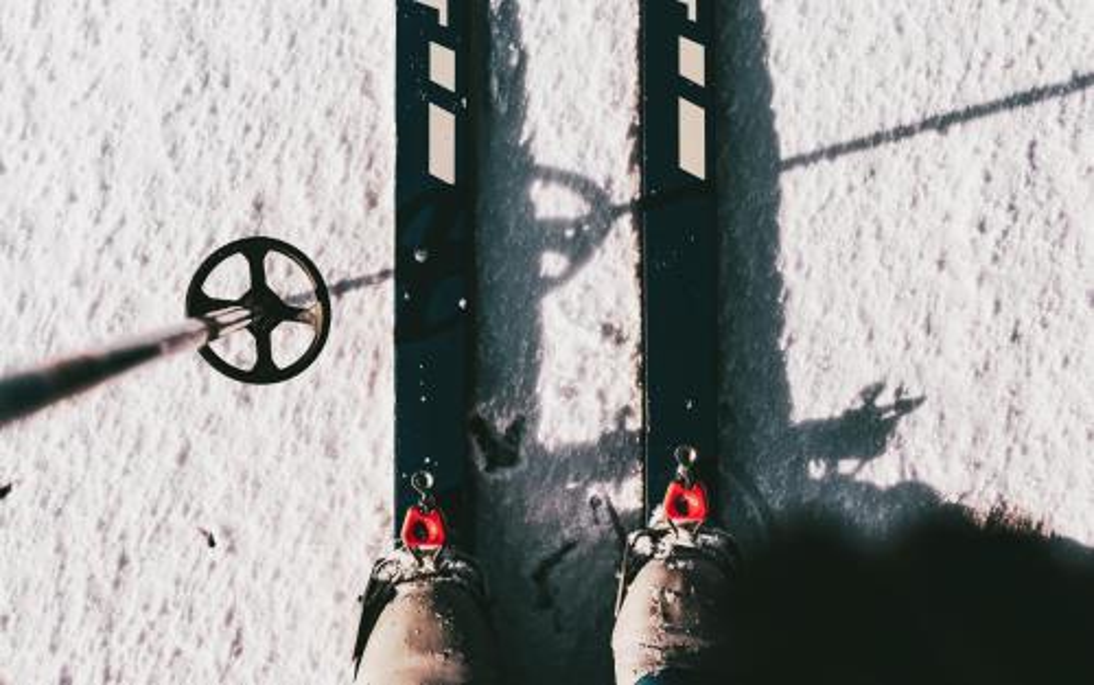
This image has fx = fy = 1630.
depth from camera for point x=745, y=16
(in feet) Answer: 4.6 feet
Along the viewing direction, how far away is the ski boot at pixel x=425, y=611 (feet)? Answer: 4.4 feet
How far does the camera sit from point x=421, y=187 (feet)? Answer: 4.6 feet
